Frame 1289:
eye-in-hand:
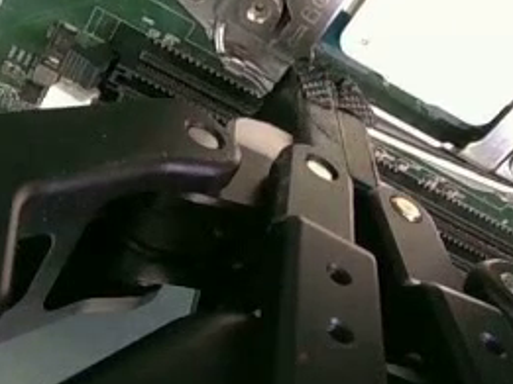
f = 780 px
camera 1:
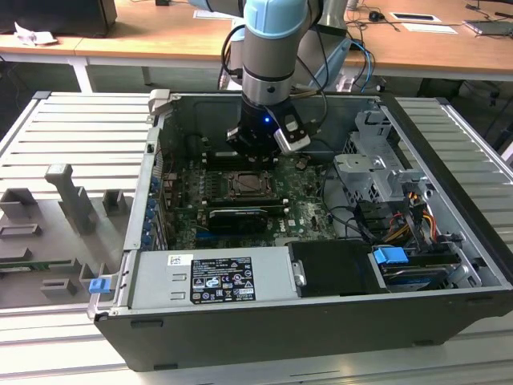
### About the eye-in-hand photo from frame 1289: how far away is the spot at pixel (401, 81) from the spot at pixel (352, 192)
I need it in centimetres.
Approximately 4.8 centimeters

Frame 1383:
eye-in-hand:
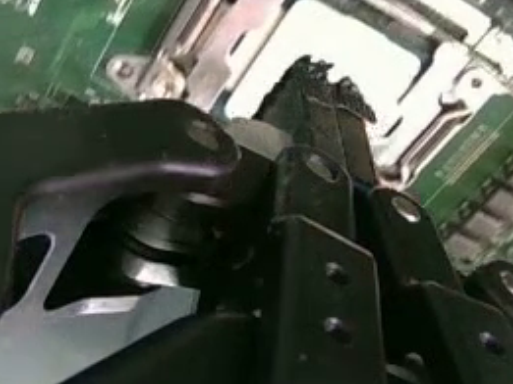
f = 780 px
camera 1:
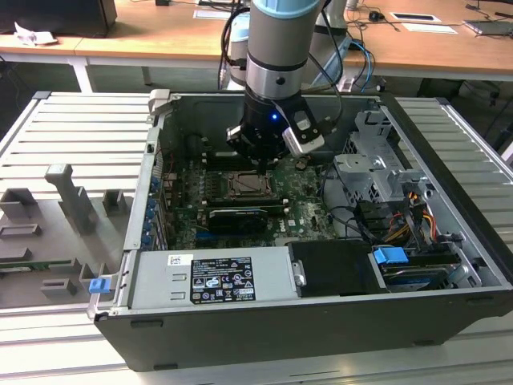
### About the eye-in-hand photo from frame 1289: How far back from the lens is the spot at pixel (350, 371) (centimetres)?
Approximately 7.8 centimeters

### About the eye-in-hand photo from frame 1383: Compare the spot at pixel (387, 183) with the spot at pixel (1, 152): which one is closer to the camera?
The spot at pixel (1, 152)

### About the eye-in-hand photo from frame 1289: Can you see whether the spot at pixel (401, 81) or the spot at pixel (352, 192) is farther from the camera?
The spot at pixel (401, 81)

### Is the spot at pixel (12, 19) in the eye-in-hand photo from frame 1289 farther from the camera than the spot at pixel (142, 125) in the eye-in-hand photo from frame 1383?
Yes

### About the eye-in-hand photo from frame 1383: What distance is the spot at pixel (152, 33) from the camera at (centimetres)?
Approximately 21.0 centimeters

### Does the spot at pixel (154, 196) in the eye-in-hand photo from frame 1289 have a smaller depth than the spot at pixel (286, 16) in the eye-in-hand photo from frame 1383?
Yes

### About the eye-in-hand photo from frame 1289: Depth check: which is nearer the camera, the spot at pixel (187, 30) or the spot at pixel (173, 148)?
The spot at pixel (173, 148)

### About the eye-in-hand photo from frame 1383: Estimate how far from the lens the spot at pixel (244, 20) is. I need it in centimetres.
Approximately 19.8 centimeters

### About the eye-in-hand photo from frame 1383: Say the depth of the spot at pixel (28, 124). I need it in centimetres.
Approximately 9.4 centimeters

